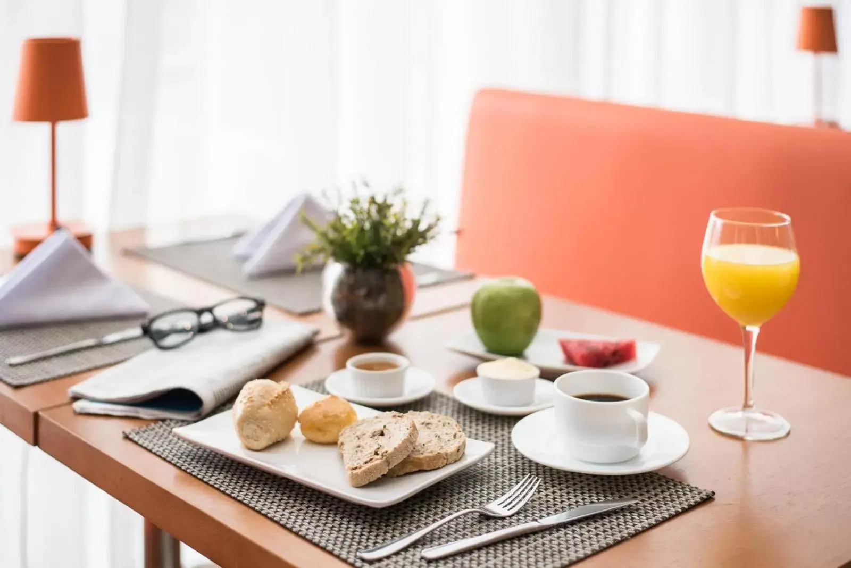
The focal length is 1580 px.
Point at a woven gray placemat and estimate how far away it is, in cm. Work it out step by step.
Pixel: (269, 286)
Edges: (123, 251), (470, 276)
Apparent size = √((470 − 123)² + (276 − 251)²) = 348 px
Real size ≈ 41.4 cm
Depth = focal length × real size / apparent size = 1580 × 41.4 / 348 = 188.0 cm
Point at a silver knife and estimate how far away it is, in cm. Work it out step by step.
Pixel: (524, 528)
Edges: (422, 555), (636, 499)
Apparent size = √((636 − 422)² + (555 − 499)²) = 221 px
Real size ≈ 16.7 cm
Depth = focal length × real size / apparent size = 1580 × 16.7 / 221 = 119.4 cm
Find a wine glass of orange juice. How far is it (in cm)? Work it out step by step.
Pixel: (749, 296)
Edges: (749, 207), (751, 439)
Apparent size = √((751 − 749)² + (439 − 207)²) = 232 px
Real size ≈ 20.4 cm
Depth = focal length × real size / apparent size = 1580 × 20.4 / 232 = 138.9 cm
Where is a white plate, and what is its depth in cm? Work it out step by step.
Pixel: (321, 457)
Edges: (175, 432), (479, 460)
Apparent size = √((479 − 175)² + (460 − 432)²) = 305 px
Real size ≈ 24.9 cm
Depth = focal length × real size / apparent size = 1580 × 24.9 / 305 = 129.0 cm
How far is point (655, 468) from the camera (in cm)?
127.4
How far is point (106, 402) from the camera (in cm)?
142.7
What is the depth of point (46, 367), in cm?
152.5
